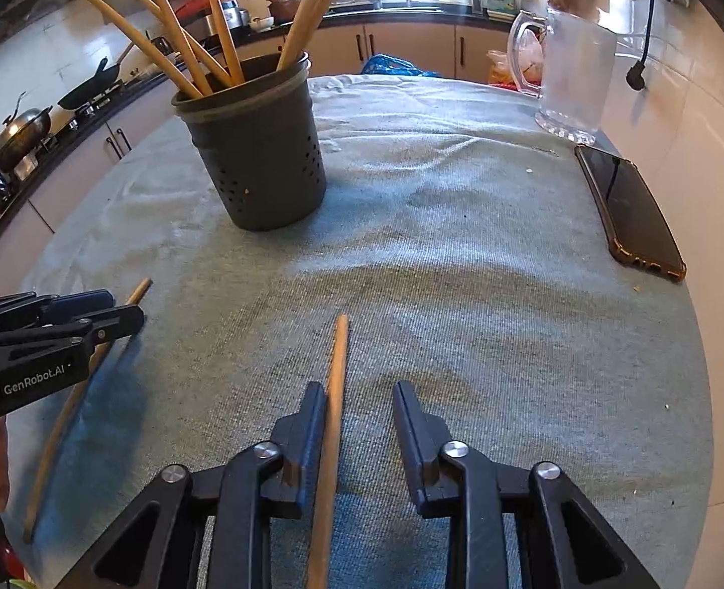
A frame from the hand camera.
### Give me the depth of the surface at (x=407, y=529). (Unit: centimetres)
9.2 cm.

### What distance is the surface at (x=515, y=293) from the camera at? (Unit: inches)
5.9 in.

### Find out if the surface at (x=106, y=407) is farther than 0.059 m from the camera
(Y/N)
Y.

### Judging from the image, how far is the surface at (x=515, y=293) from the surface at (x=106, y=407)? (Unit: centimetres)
24.6 cm.

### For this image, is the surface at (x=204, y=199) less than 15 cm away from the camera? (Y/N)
N.

